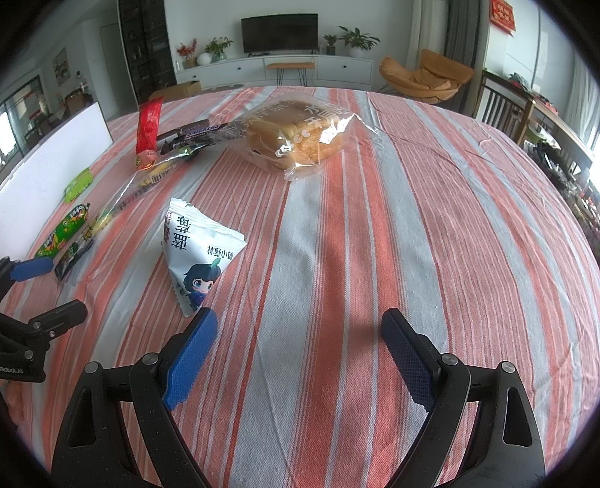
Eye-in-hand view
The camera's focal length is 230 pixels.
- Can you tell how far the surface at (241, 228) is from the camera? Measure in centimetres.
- It's roughly 16.0 centimetres from the lens.
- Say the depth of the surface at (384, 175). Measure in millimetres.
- 198 millimetres or so.
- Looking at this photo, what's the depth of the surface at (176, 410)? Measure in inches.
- Depth: 3.4 inches.
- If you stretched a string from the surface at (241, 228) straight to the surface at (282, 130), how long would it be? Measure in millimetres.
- About 84 millimetres apart.
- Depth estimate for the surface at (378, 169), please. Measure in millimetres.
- Somewhere near 204 millimetres.
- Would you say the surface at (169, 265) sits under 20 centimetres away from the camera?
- yes
